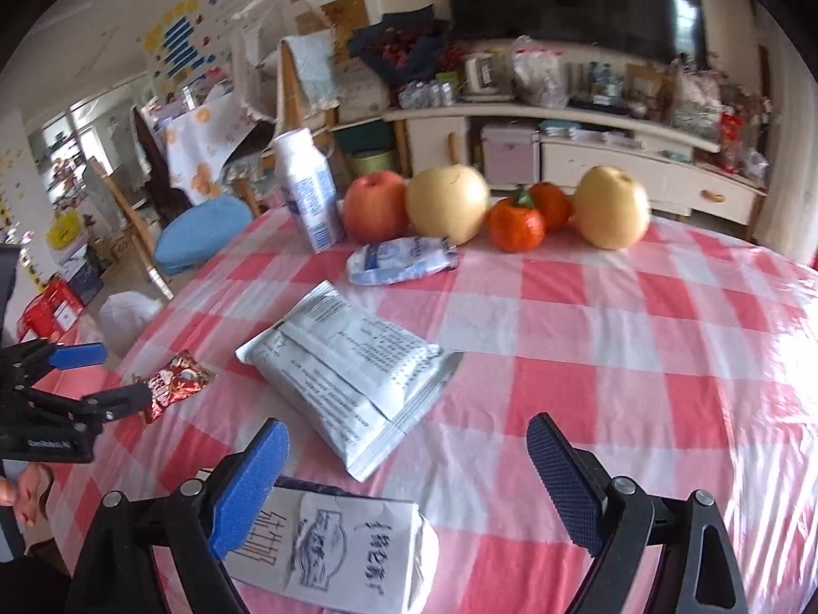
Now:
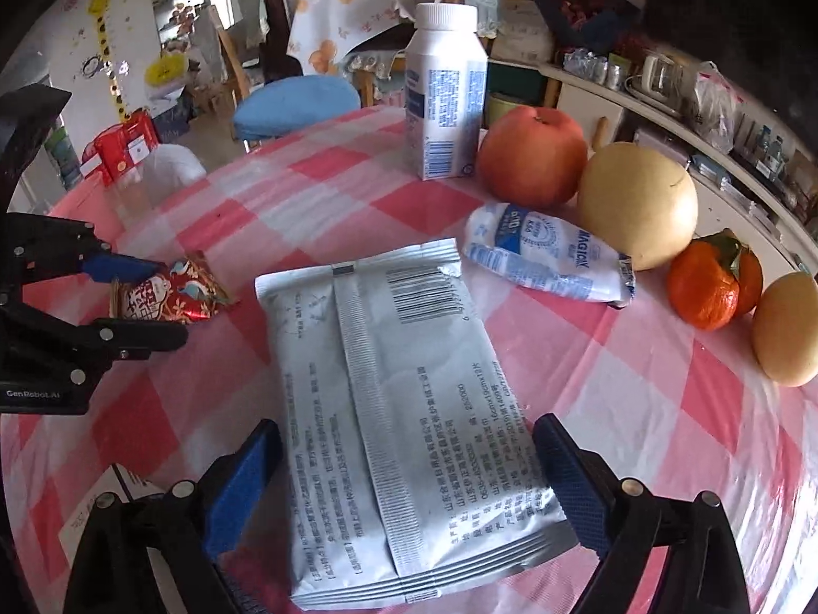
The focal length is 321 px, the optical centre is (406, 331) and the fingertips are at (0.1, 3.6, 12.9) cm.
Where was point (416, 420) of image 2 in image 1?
[350, 349]
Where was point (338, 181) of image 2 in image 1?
[264, 275]
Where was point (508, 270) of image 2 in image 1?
[376, 279]
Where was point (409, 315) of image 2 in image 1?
[322, 318]
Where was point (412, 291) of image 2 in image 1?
[318, 309]
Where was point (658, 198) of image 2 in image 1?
[446, 193]
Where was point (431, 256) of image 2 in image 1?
[318, 292]
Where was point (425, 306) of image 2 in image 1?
[328, 311]
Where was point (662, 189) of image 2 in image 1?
[446, 187]
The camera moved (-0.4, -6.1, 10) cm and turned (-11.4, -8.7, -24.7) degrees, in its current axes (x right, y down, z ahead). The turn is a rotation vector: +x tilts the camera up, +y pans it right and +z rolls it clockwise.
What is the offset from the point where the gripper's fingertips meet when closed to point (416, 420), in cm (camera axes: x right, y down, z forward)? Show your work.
Match in image 1: (350, 349)
Lens distortion: small
Corrected for the turn = (350, 349) rotated by (11.4, 8.7, 24.7) degrees = (409, 272)
Disparity in y = 272 - 420 = -148 px
Pixels from centre = 272 - 331 = -59 px
Depth = (focal length × move down - pixels from centre × move ahead) / disparity = (321 × (-6.1) - (-59) × 10) / (-148) = (-1958.1 - (-590)) / (-148) = -1368.1 / (-148) = 9.2 cm
Right of the camera = (x - centre x) × depth / focal length = (416 - 406) × 9.2 / 321 = 0.3 cm
Down from the camera = (y - centre y) × depth / focal length = (420 - 331) × 9.2 / 321 = 2.6 cm
From the fingertips = (right, down, depth) - fingertips = (0.3, 2.6, 9.2) - (0.1, 3.6, 12.9) = (0.2, -1.0, -3.7) cm
Between the fingers? no
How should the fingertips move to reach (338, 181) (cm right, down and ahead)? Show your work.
Match in image 1: (264, 275)
Lens distortion: too large to triangulate
Depth by eye ≈ 22.2 cm
Right of the camera ≈ -5.2 cm
Down from the camera ≈ -11.5 cm
From the fingertips = (right, down, depth) - fingertips = (-5.2, -11.5, 22.2) - (0.1, 3.6, 12.9) = (-5.3, -15.1, 9.3) cm
Between the fingers? no
